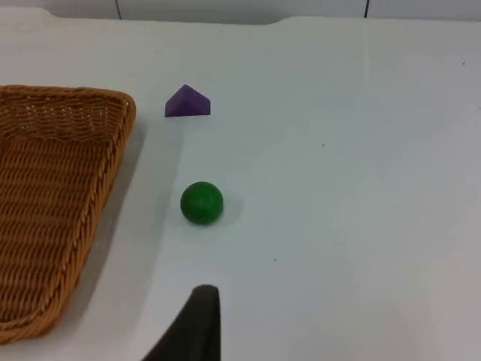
Question: To crop the green ball out of the photo while keeping the block @ column 186, row 101, which edge should you trim from: bottom or top?
Answer: bottom

Question: Sweeping upward from the bottom border of the picture, would the block @ column 186, row 101 be reached after the green ball?
Answer: yes

Question: Suppose another picture is butted against this photo's left edge. Is the basket @ column 45, row 188 nearer that shared border than the opposite edge?
Answer: yes

